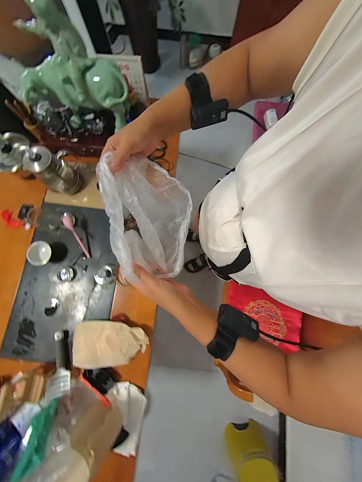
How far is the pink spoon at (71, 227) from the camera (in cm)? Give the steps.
Edges: (65, 213), (88, 258)
True size parallel to the image plane ≈ 20.4 cm
Size in pixels = √((88 - 65)² + (258 - 213)²) = 51 px
Focal length ≈ 160 px
Depth = focal length × true size / size in pixels = 160 × 20.4 / 51 = 64.0 cm
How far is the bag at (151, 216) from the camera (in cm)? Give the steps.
Edges: (138, 156), (163, 278)
True size parallel to the image plane ≈ 25.4 cm
Size in pixels = √((163 - 138)² + (278 - 156)²) = 125 px
Depth = focal length × true size / size in pixels = 160 × 25.4 / 125 = 32.5 cm
